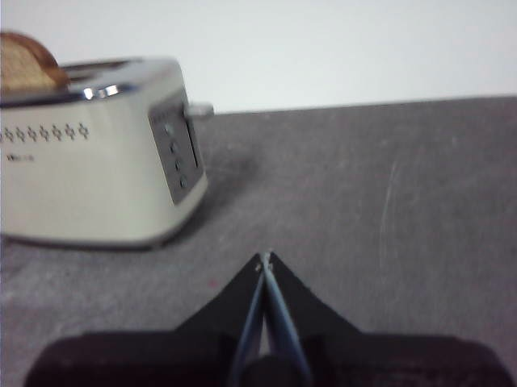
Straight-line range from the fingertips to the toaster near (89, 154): 27 centimeters.
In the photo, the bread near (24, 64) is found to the left of the gripper.
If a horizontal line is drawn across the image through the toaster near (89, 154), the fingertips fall below it.
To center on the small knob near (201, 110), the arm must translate left.
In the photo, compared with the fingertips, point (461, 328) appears lower.
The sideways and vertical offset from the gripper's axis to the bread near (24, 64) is 22 centimeters to the left and 6 centimeters up.
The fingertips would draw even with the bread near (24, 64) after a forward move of 25 centimeters.
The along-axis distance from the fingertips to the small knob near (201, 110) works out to 29 centimeters.
